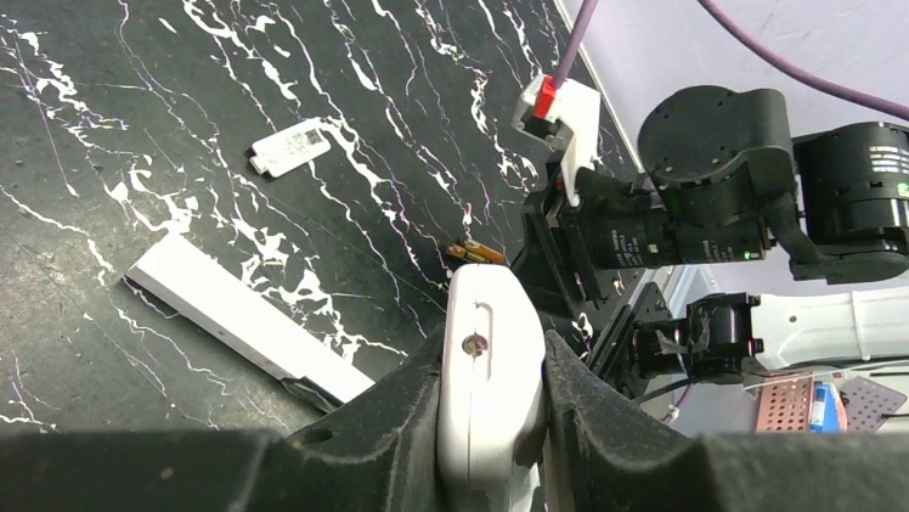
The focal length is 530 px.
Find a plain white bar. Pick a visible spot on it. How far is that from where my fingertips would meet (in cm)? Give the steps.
Where the fingertips would meet: pixel (497, 335), depth: about 14.9 cm
Plain white bar: pixel (176, 273), depth: about 25.8 cm
Ahead = object depth - fingertip depth = 25.8 - 14.9 = 10.9 cm
Right of the fingertips: about -16.1 cm
Down from the fingertips: about -1.8 cm
Distance = sqrt(ahead^2 + right^2 + down^2) = sqrt(10.9^2 + (-16.1)^2 + (-1.8)^2) = 19.5 cm
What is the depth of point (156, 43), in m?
0.298
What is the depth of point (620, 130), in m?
0.733
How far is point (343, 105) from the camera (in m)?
0.386
